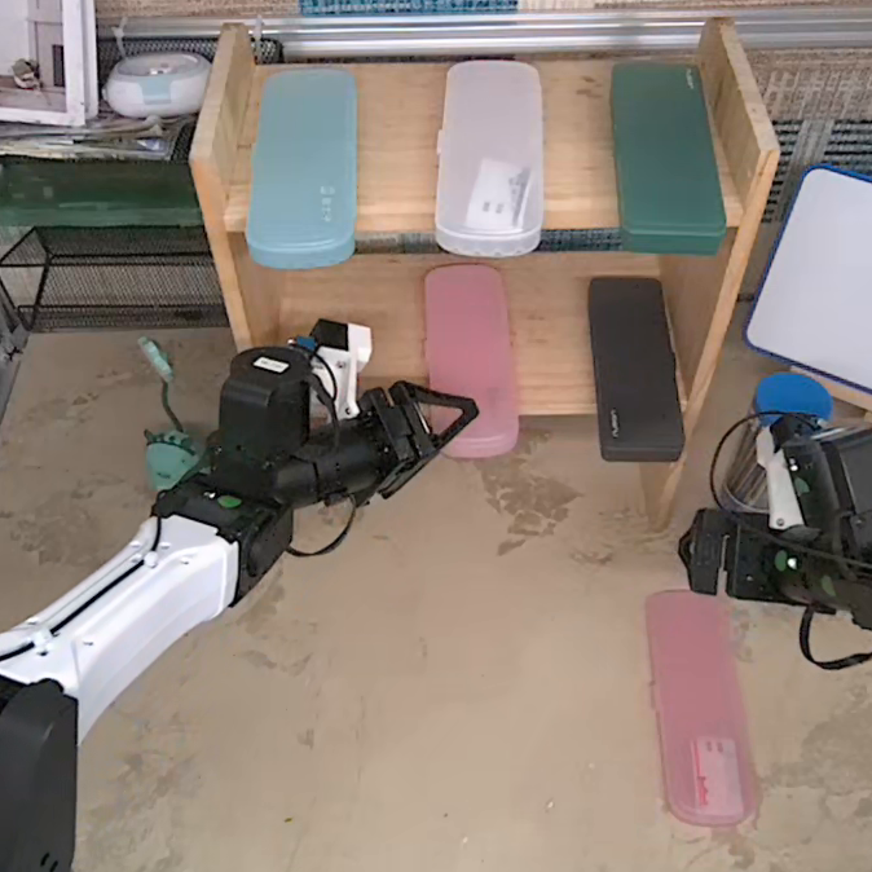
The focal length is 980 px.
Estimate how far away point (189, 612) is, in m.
0.598
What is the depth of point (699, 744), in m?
0.872
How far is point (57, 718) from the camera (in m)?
0.453
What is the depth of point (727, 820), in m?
0.848
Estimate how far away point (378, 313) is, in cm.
94.2
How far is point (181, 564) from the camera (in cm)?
59.5
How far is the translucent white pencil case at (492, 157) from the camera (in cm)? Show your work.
Real span: about 7.6 cm
Endpoints: (439, 157), (544, 157)
Apparent span = 544 - 439 = 105 px
Depth = focal length * real span / apparent span = 980 * 7.6 / 105 = 70.9 cm
